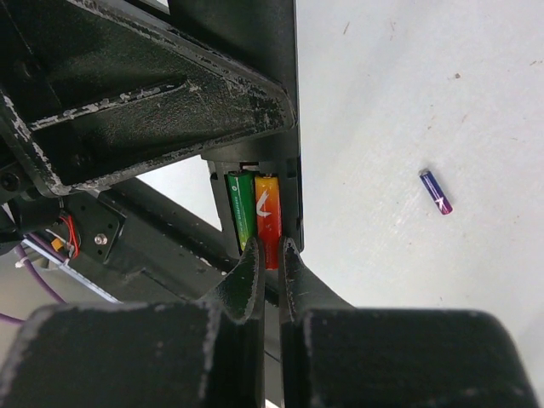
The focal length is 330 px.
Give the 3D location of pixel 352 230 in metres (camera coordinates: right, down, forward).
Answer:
(0.082, 0.027, 0.336)

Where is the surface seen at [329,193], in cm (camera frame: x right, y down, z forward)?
(5.8, -1.0, 33.3)

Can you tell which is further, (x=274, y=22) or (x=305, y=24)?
(x=305, y=24)

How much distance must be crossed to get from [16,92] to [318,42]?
10.26 inches

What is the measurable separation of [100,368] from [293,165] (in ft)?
0.351

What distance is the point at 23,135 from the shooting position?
10.3cm

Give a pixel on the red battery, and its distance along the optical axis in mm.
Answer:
(266, 217), 140 mm

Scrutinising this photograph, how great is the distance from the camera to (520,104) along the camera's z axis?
27.6 centimetres

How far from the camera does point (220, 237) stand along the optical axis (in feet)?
1.246

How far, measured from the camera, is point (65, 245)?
0.419 m

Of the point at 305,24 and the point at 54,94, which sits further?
the point at 305,24

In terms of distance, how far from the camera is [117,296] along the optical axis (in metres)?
0.424

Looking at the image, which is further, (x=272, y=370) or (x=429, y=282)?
(x=272, y=370)

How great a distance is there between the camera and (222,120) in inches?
4.39

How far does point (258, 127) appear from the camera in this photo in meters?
0.112

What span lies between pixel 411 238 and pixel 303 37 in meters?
0.217

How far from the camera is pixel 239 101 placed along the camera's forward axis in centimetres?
10.8

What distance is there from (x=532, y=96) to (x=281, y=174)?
0.268 m

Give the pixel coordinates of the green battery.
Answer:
[241,213]
